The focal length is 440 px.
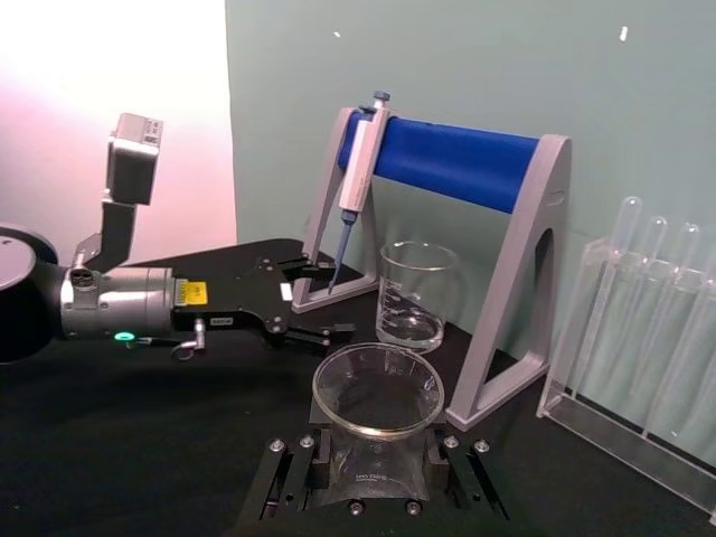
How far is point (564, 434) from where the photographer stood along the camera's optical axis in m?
0.423

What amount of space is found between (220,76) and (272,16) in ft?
0.715

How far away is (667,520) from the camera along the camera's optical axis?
1.128 ft

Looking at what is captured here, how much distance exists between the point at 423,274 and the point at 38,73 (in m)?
0.776

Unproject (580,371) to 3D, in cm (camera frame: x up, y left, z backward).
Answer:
(-10.1, -22.0, -42.8)

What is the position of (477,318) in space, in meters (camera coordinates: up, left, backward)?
(-0.065, -0.160, -0.580)

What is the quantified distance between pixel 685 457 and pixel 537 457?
14.1 cm

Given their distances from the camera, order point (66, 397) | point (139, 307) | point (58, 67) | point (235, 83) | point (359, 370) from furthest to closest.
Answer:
1. point (235, 83)
2. point (58, 67)
3. point (66, 397)
4. point (139, 307)
5. point (359, 370)

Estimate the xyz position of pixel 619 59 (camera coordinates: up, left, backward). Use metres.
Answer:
(0.188, -0.237, -0.392)

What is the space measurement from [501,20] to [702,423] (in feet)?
1.457

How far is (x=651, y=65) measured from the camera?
374mm

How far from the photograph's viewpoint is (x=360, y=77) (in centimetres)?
65.4

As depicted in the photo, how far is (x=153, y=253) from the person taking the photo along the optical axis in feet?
3.320

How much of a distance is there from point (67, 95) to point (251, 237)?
0.455m

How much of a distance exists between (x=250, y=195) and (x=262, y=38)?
13.22 inches

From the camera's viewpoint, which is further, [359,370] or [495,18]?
[495,18]

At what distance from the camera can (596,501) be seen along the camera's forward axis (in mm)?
356

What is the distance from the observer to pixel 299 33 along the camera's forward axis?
747 mm

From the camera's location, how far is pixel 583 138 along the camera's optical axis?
42.9cm

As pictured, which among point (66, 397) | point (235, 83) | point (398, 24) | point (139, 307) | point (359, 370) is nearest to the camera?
point (359, 370)

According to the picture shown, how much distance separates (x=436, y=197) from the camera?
59.4 centimetres

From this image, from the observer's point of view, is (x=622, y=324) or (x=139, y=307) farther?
(x=622, y=324)

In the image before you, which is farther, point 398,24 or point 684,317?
point 398,24
